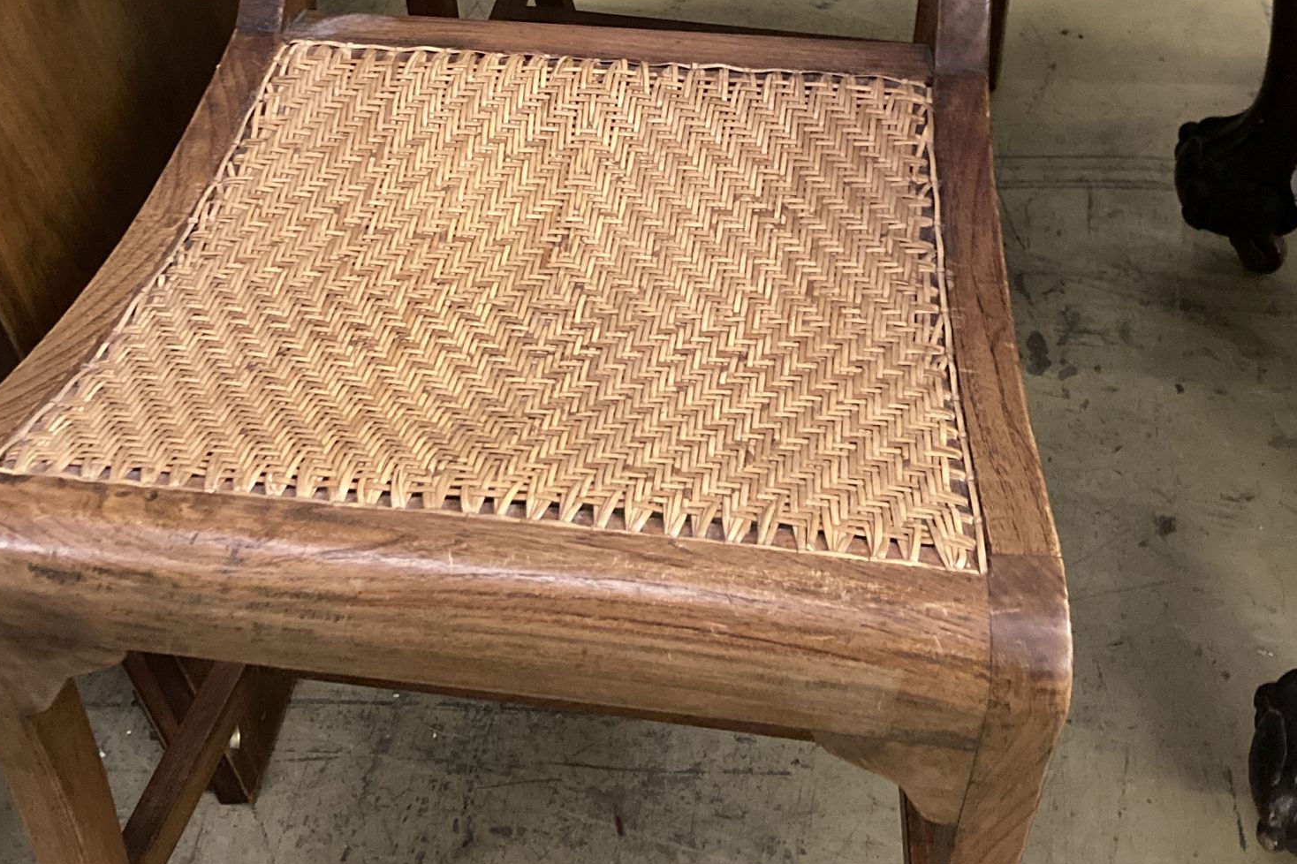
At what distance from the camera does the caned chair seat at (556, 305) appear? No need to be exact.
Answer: about 102 cm
